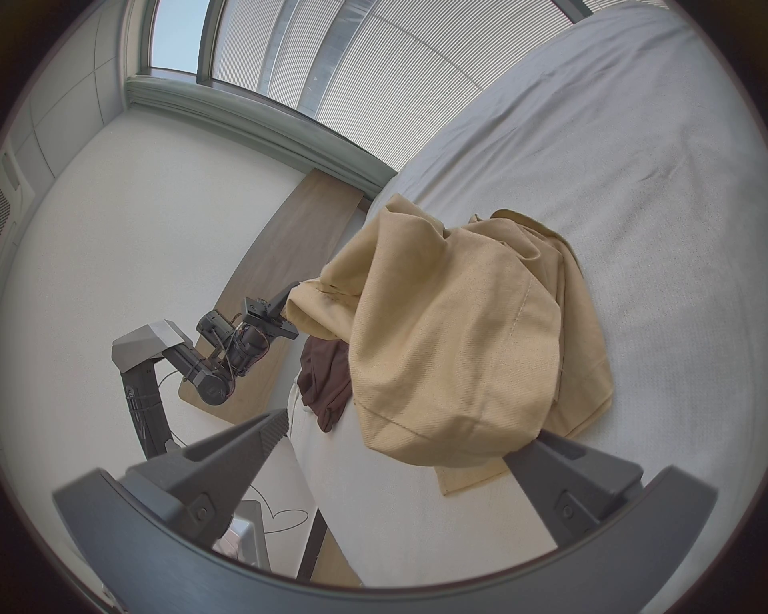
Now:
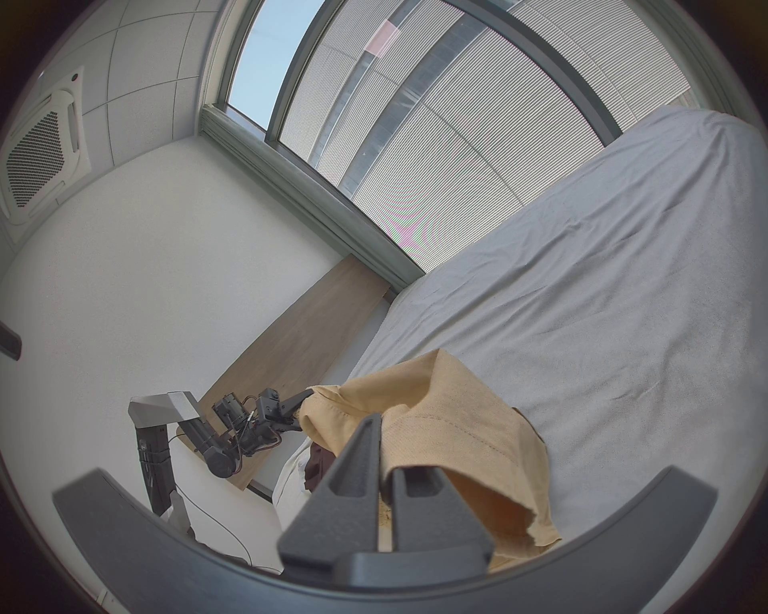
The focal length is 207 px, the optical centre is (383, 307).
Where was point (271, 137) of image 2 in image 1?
[202, 77]
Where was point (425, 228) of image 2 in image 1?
[390, 123]
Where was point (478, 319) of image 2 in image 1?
[456, 175]
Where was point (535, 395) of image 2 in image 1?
[538, 208]
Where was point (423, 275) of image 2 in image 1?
[396, 174]
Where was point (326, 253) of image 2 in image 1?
[287, 174]
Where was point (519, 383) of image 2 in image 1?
[515, 205]
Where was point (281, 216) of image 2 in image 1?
[232, 150]
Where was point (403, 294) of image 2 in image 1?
[378, 197]
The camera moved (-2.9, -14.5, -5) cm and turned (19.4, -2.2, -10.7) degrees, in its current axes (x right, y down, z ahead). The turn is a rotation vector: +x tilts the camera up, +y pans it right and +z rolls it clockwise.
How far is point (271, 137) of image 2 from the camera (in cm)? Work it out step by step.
Match in image 1: (202, 77)
Lens distortion: too large to triangulate
Estimated depth ≈ 123.9 cm
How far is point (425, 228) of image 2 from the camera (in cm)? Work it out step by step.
Match in image 1: (390, 123)
Lens distortion: too large to triangulate
Estimated depth ≈ 129.5 cm
